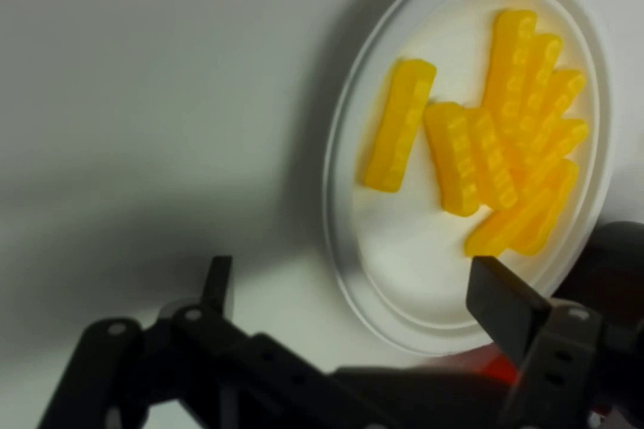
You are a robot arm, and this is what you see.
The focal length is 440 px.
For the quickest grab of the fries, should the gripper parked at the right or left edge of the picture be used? Right
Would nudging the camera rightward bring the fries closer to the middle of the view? Yes
